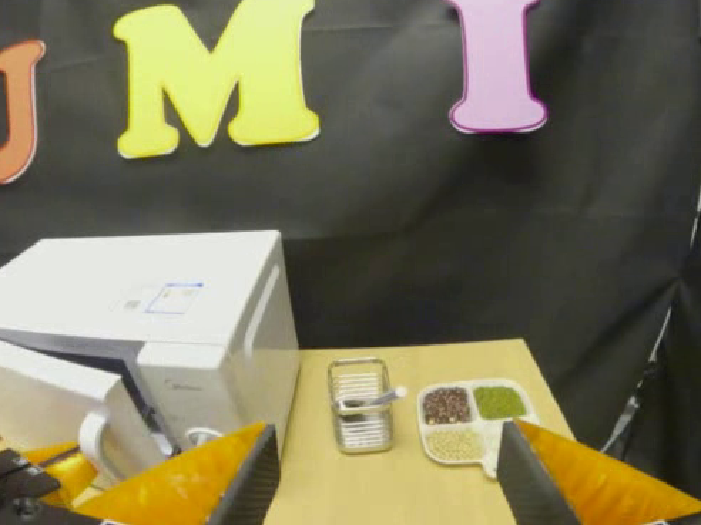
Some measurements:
At what distance from the camera does the spot at pixel (527,121) appear?
Around 68.5 cm
At what distance from the camera does the spot at pixel (478,501) appear?
Around 44.2 cm
At what distance from the camera does the spot at pixel (674,296) appear?
Around 82.0 cm
At what distance from the camera does the spot at pixel (274,290) appear?
Around 57.1 cm
At what distance from the camera does the spot at pixel (630,175) appear?
Around 71.3 cm
